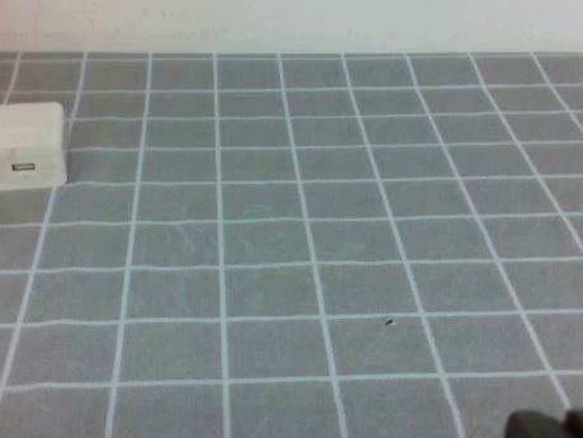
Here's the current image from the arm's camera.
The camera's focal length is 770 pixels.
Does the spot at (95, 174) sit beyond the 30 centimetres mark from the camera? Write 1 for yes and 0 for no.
1
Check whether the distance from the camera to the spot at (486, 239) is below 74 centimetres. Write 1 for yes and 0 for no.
1
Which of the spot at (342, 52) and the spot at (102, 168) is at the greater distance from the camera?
My answer is the spot at (342, 52).
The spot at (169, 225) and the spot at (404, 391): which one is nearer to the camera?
The spot at (404, 391) sits closer.
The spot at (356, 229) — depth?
Close to 47.7 centimetres.
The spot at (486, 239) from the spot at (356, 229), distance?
Roughly 7.9 centimetres.
